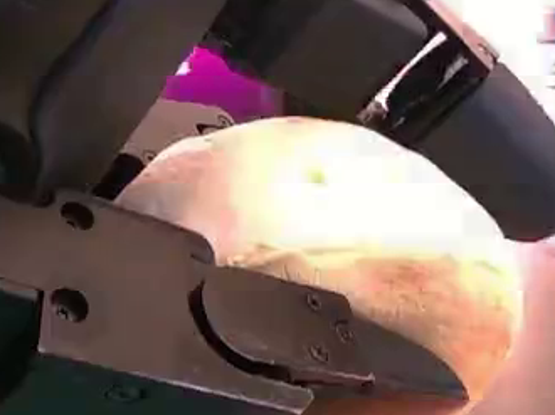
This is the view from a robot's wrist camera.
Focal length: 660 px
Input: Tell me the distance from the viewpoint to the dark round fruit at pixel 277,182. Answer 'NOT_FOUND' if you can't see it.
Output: NOT_FOUND
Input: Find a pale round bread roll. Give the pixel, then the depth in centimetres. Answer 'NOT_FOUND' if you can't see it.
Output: 357,256, 10.6 centimetres
